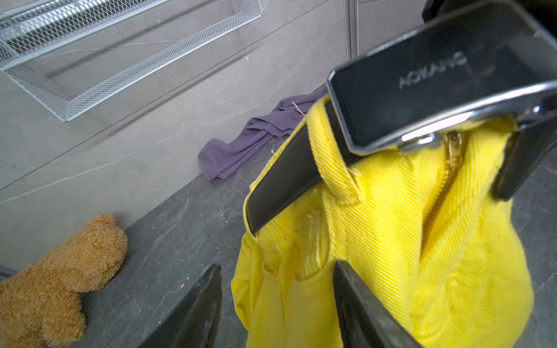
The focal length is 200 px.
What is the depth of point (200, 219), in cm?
47.8
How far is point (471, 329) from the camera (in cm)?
12.0
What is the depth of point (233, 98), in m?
0.591
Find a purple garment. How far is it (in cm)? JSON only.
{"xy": [221, 156], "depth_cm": 56.1}
